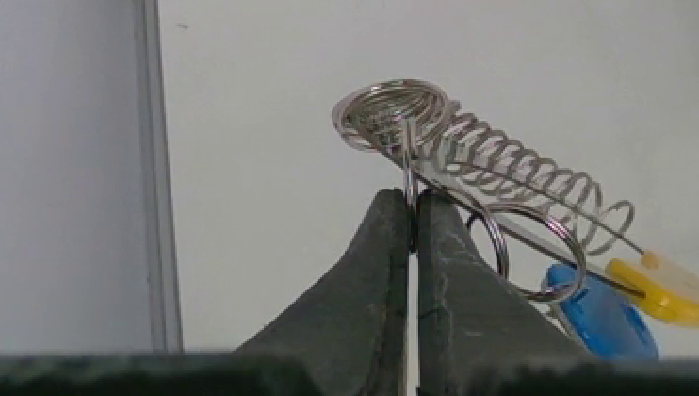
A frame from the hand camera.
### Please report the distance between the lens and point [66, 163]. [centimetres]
About 61.7 centimetres.

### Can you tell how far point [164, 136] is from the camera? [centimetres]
About 63.6 centimetres.

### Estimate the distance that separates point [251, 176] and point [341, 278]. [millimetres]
About 456 millimetres.

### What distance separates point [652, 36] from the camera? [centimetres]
About 41.9 centimetres.

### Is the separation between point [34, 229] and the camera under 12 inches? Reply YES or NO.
NO.

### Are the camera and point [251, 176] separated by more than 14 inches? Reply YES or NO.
YES.

